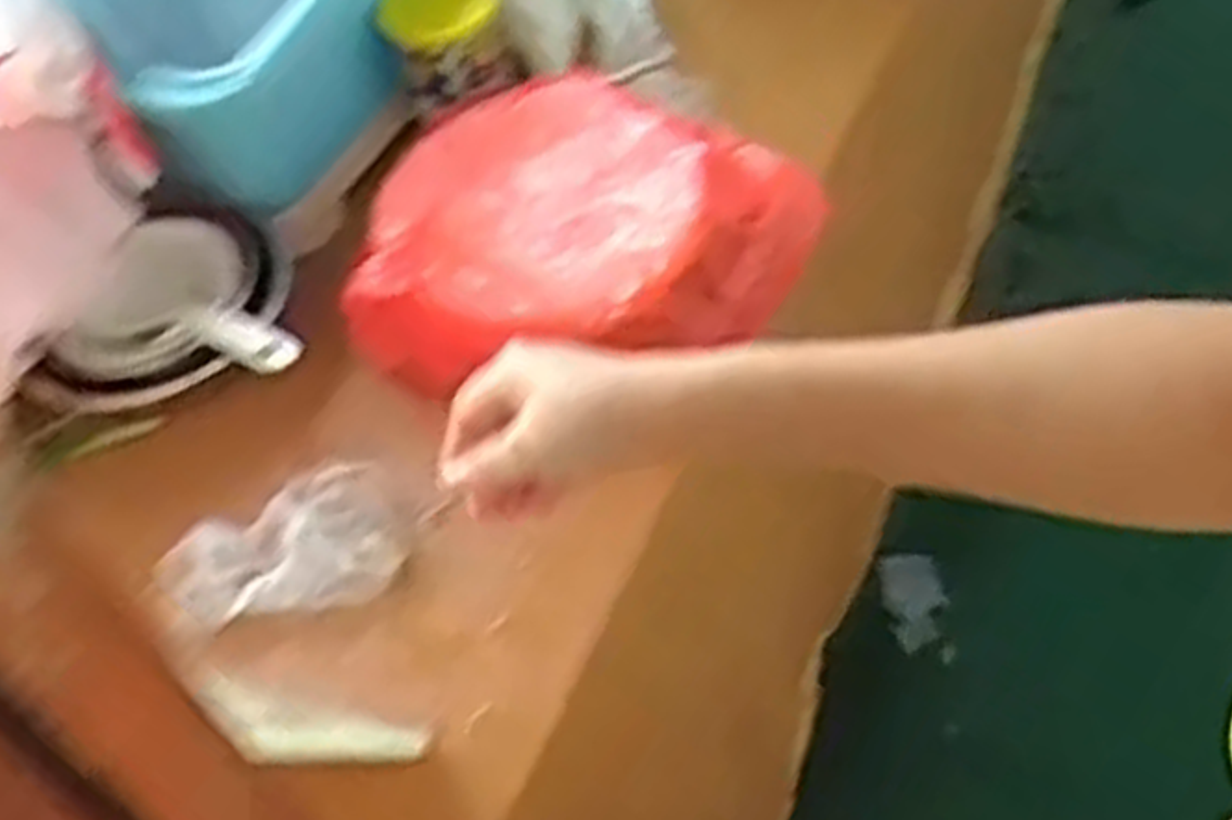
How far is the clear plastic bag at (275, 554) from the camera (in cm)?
84.0
